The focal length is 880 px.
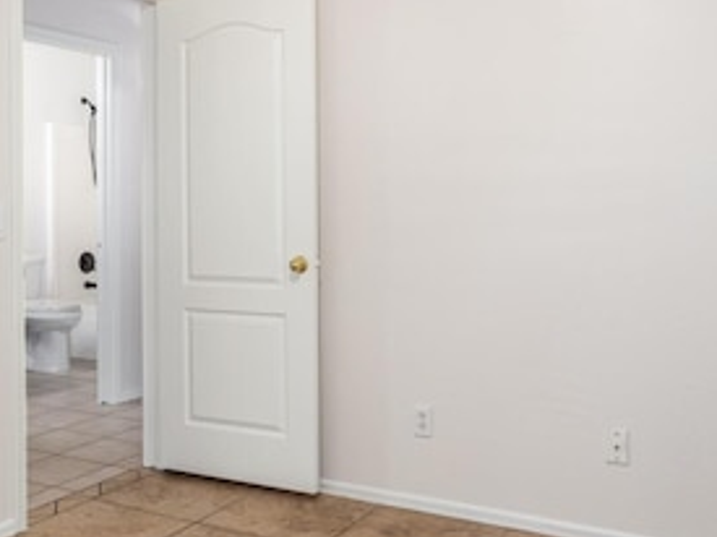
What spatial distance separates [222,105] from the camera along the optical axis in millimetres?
3610

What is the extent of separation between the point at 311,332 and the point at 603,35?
5.15ft

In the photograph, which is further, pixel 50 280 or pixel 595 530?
pixel 50 280

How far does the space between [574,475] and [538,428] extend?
20cm

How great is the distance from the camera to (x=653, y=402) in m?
3.14

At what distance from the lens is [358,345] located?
361cm

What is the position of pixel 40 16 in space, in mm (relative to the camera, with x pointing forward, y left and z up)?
(4558, 1715, 1355)

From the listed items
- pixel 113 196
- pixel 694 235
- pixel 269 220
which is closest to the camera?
pixel 694 235

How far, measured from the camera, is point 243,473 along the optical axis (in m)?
3.74

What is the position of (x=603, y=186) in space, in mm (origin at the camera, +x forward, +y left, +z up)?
(3128, -852, 295)

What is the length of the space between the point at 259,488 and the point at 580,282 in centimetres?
158

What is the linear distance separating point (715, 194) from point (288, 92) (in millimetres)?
1612

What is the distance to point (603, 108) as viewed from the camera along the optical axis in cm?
310

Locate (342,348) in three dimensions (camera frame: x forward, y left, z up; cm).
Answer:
(364, 7, -31)

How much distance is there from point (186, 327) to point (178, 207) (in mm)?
515

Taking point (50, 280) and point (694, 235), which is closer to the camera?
point (694, 235)

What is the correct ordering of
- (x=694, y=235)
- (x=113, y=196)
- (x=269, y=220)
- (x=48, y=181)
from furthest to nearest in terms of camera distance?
(x=48, y=181), (x=113, y=196), (x=269, y=220), (x=694, y=235)

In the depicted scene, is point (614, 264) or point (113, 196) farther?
point (113, 196)

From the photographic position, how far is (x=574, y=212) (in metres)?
3.18

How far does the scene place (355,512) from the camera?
3.53 m

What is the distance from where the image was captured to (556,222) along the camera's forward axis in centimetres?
321

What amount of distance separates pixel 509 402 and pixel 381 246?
0.76 meters

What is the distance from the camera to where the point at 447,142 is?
11.0 ft
